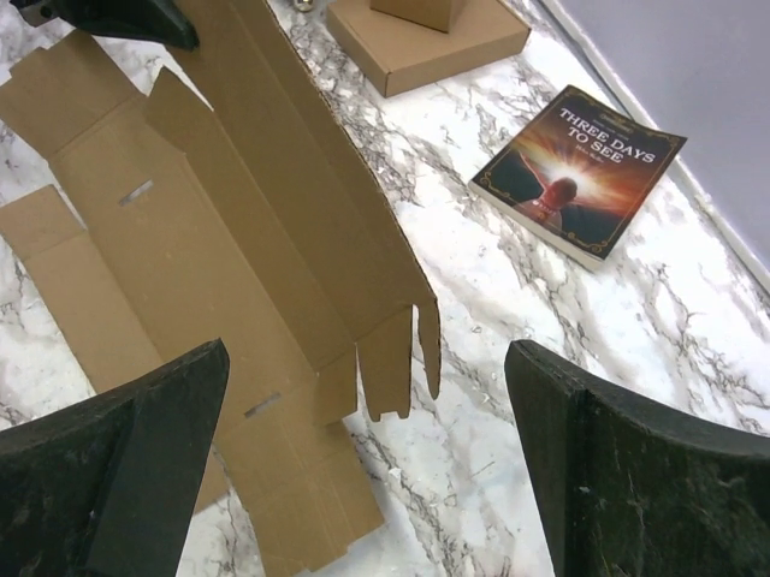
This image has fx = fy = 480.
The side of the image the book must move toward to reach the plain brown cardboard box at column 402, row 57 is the left.
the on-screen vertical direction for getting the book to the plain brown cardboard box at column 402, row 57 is up
